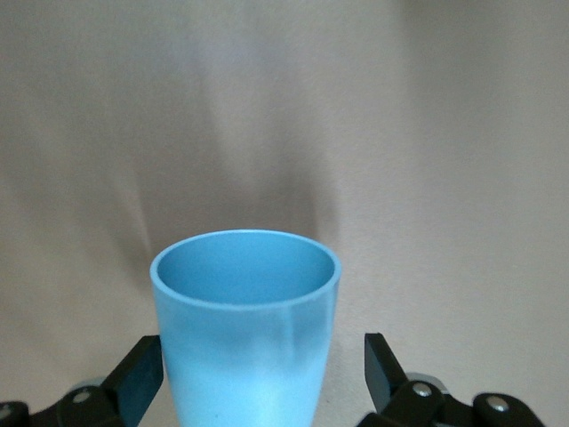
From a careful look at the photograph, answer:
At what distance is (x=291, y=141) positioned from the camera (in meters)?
0.18

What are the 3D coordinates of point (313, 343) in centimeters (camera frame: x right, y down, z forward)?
(1.1, 5.1, 13.6)

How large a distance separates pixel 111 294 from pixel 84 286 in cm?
1.5

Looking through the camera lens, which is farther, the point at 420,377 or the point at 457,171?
the point at 420,377

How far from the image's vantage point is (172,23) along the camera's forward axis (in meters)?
0.17

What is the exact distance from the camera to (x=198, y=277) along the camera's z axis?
6.46 inches

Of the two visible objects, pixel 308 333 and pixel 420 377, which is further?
pixel 420 377

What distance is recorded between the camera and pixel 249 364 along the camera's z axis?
120 millimetres

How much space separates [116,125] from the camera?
0.569 feet

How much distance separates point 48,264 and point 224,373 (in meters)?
0.13

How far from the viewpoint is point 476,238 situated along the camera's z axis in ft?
0.67

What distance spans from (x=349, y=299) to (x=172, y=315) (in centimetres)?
11.5

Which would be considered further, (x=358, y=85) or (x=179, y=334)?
(x=358, y=85)

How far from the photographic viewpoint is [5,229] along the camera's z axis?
17.8 centimetres

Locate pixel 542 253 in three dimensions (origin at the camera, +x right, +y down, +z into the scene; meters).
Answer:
(0.159, 0.024, 0.211)

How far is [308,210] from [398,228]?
0.05m

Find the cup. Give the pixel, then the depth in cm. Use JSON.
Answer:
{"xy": [244, 342], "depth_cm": 11.7}

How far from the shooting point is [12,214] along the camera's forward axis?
177mm
